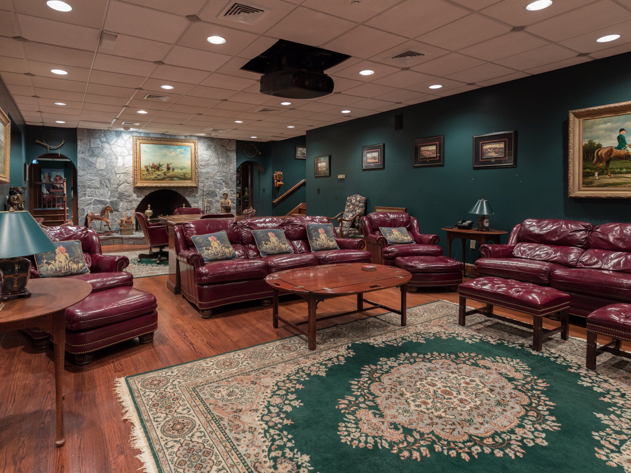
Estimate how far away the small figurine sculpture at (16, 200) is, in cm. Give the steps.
Edge pixels: (16, 186), (16, 211)
True size ~ 33.1 cm
Apparent size = 211 - 186 = 25 px
Focal length ~ 390 px
Depth = focal length * true size / apparent size = 390 * 33.1 / 25 = 516.4 cm
